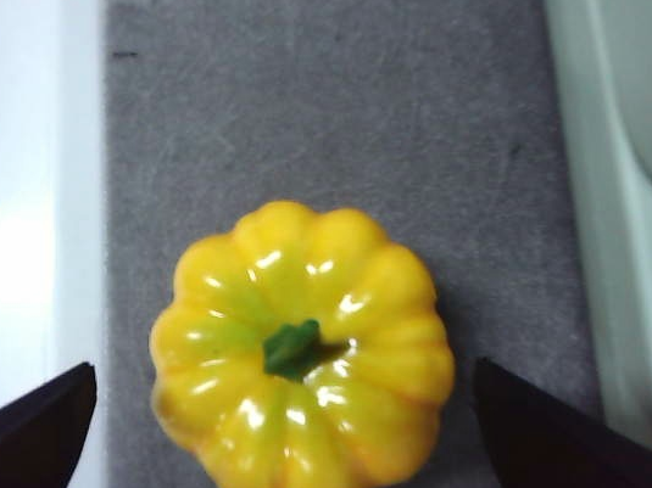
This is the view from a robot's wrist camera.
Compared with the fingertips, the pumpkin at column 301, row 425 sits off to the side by 0.3 centimeters to the right.
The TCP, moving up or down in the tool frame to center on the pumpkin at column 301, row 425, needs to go 1.0 centimeters down.
